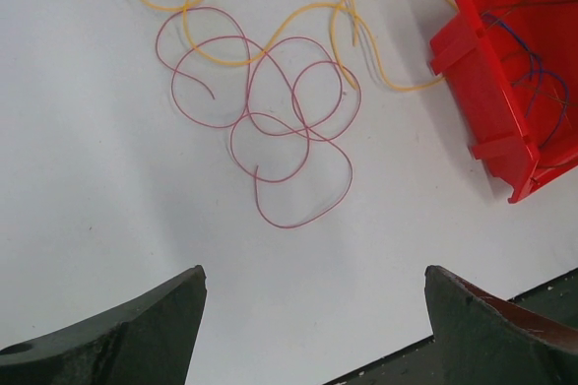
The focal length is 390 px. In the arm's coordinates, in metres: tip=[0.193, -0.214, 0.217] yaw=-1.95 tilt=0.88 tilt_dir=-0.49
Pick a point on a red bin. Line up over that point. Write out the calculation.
Red bin: pixel (567, 25)
Going straight down, the gripper lands at: (286, 244)
Gap right in the image ≈ 0.246 m
Gap up in the image ≈ 0.192 m
Image right, in the arm's axes = (cos(yaw), sin(yaw)) = (cos(-1.95), sin(-1.95)) = (-0.370, -0.929)
Image up, in the arm's axes = (-sin(yaw), cos(yaw)) = (0.929, -0.370)
Move = gap right × image right + gap up × image up = 0.246 × (-0.370, -0.929) + 0.192 × (0.929, -0.370) = (0.087, -0.300) m
Target = tip + move = (0.193, -0.214) + (0.087, -0.300) = (0.280, -0.514) m
Length of the move = √(0.087² + (-0.300)²) = 0.312 m
Lined up already (within 0.02 m)? 0.312 ≥ 0.02, so no
